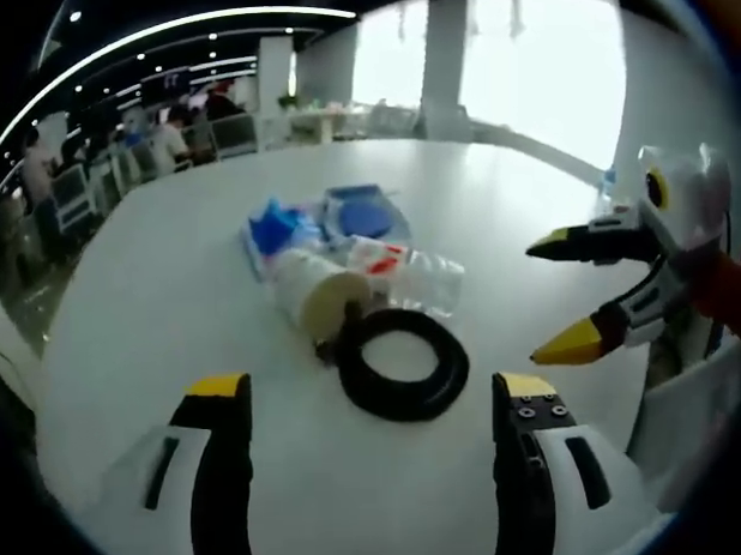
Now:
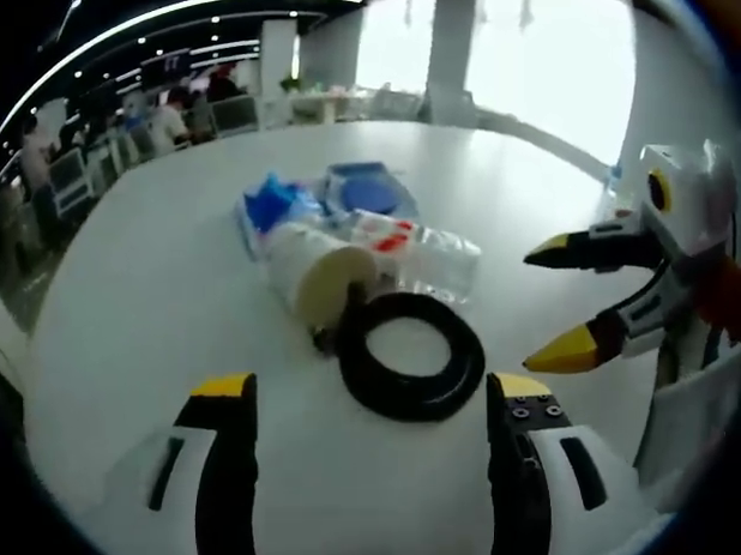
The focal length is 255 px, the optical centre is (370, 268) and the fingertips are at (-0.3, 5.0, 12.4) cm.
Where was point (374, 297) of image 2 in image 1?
[369, 313]
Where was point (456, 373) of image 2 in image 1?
[441, 378]
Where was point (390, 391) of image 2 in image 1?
[384, 395]
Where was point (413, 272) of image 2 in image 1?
[402, 291]
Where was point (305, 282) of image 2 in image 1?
[307, 303]
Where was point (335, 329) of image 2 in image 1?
[334, 342]
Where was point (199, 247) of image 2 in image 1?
[208, 268]
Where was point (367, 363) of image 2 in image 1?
[363, 371]
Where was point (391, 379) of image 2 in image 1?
[385, 385]
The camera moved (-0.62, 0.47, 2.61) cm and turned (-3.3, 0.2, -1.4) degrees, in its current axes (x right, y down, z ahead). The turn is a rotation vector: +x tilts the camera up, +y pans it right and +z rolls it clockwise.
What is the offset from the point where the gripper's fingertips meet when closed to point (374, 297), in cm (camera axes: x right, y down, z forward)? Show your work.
Match in image 1: (369, 313)
Lens distortion: small
With the camera's turn undone = (369, 313) rotated by (3.3, -0.2, 1.4) degrees = (367, 298)
Disparity in x = 367 - 374 = -7 px, too small to triangulate
Depth by eye ≈ 20.7 cm
Right of the camera = (x - centre x) · depth / focal length = (374 - 370) · 20.7 / 255 = 0.3 cm
Down from the camera = (y - centre y) · depth / focal length = (297 - 268) · 20.7 / 255 = 2.4 cm
Offset = (right, down, depth) - fingertips = (0.3, 2.4, 20.7) - (-0.3, 5.0, 12.4) = (0.6, -2.6, 8.3) cm
Between the fingers? no
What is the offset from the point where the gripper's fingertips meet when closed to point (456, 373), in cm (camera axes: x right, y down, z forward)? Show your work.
Match in image 1: (441, 378)
Lens distortion: small
With the camera's turn undone = (441, 378) rotated by (3.3, -0.2, 1.4) degrees = (436, 363)
Disparity in x = 436 - 456 = -20 px
Pixels from centre = 436 - 370 = 66 px
Depth = (focal length · move right - pixels from centre · move ahead) / disparity = (255 · (-0.62) - 66 · 2.61) / (-20) = (-158.1 - 172.26) / (-20) = -330.36 / (-20) = 16.5 cm
Right of the camera ≈ 6.2 cm
Down from the camera ≈ 7.5 cm
Offset = (right, down, depth) - fingertips = (6.2, 7.5, 16.5) - (-0.3, 5.0, 12.4) = (6.5, 2.5, 4.1) cm
Between the fingers? no
